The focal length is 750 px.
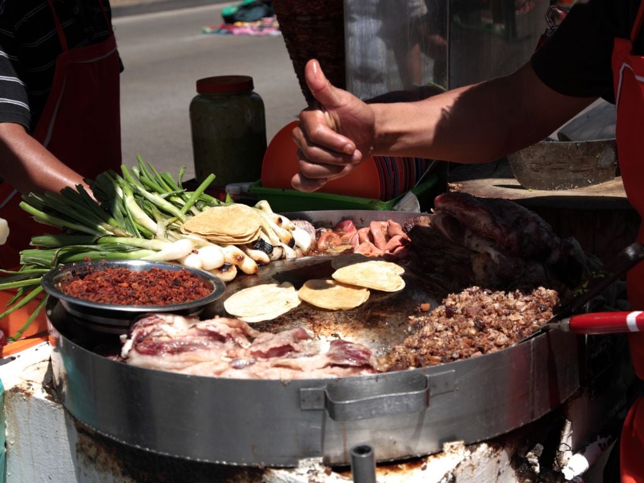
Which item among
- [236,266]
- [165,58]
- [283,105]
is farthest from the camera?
[165,58]

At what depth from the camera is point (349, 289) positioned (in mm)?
2629

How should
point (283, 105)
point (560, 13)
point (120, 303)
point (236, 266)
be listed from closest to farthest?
point (120, 303) < point (236, 266) < point (560, 13) < point (283, 105)

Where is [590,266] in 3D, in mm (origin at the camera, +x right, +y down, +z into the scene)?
(987, 94, 2758)

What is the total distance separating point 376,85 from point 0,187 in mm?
2053

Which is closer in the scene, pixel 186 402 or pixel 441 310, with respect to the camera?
pixel 186 402

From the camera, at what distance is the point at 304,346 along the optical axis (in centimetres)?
218

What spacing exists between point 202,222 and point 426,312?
1077 millimetres

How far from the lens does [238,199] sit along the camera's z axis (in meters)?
4.00

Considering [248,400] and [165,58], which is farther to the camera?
[165,58]

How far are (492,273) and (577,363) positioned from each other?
0.45 metres

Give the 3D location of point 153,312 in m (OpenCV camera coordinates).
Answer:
(-0.51, 0.21, 2.26)

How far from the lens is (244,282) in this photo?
288 centimetres

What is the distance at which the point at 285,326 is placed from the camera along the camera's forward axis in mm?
2445

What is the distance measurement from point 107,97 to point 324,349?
2.37 m

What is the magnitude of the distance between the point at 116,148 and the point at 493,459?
2.85m

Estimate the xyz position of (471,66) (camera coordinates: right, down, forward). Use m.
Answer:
(1.06, -1.25, 5.34)

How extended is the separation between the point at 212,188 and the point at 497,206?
1.89 m

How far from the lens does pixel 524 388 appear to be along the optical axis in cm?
209

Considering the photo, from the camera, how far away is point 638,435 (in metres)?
2.12

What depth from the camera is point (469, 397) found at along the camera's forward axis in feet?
6.48

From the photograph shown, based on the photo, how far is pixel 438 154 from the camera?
282cm
